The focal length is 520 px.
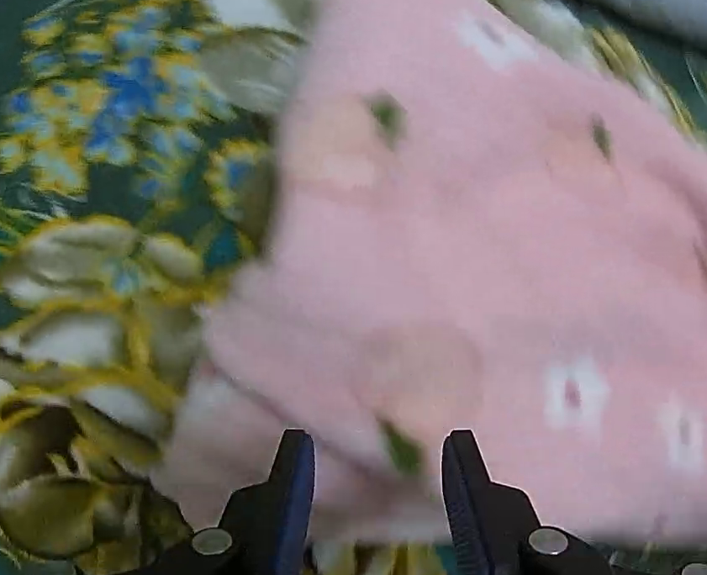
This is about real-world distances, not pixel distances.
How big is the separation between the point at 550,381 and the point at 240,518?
4.87 inches

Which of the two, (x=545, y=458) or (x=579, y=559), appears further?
(x=545, y=458)

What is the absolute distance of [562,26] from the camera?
0.28 metres

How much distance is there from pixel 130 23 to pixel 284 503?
22.4 cm

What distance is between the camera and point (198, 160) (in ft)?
0.68

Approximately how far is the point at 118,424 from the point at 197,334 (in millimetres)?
49

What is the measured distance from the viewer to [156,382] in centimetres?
19.1

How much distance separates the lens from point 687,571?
0.06 m

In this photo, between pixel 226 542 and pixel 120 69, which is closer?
pixel 226 542

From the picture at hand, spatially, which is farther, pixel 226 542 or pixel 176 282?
pixel 176 282

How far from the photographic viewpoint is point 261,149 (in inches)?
8.48

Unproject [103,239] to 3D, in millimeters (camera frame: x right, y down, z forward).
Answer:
(-102, -20, 194)

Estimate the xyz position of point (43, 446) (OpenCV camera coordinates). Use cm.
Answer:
(-12.7, 6.3, 17.5)

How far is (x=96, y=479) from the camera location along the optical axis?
7.04 inches

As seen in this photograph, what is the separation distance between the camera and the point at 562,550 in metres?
0.07

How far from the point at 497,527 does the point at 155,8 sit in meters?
0.25

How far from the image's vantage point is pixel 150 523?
181mm

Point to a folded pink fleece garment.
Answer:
(511, 291)
